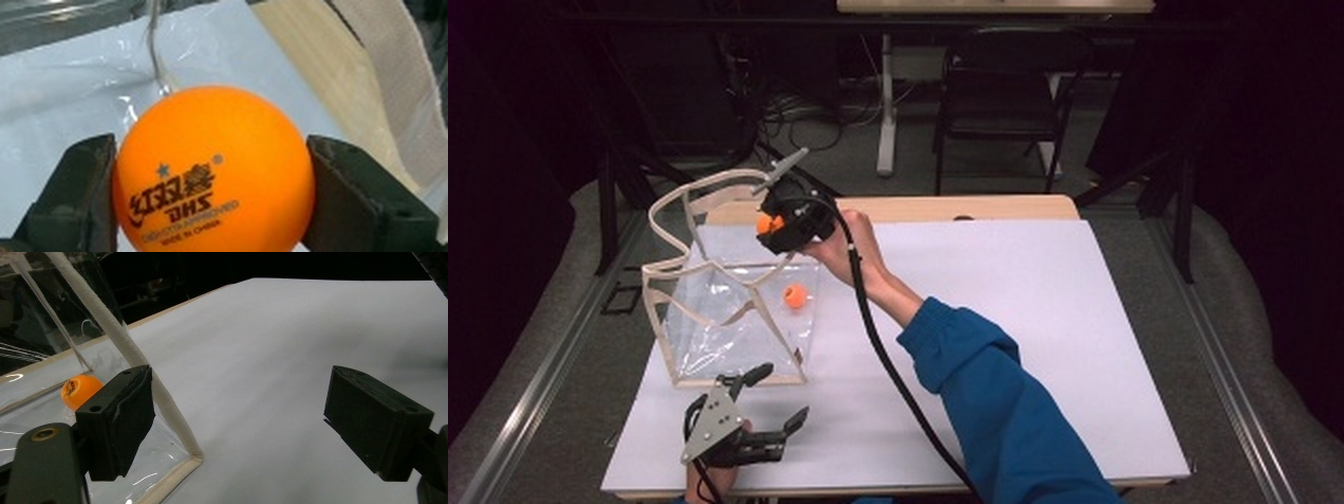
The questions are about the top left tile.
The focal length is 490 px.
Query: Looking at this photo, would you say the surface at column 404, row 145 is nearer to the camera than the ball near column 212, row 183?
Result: No
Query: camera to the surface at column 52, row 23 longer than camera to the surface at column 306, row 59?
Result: No
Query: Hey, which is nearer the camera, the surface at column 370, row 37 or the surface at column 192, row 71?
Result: The surface at column 370, row 37
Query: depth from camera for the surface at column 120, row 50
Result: ~37.9 cm
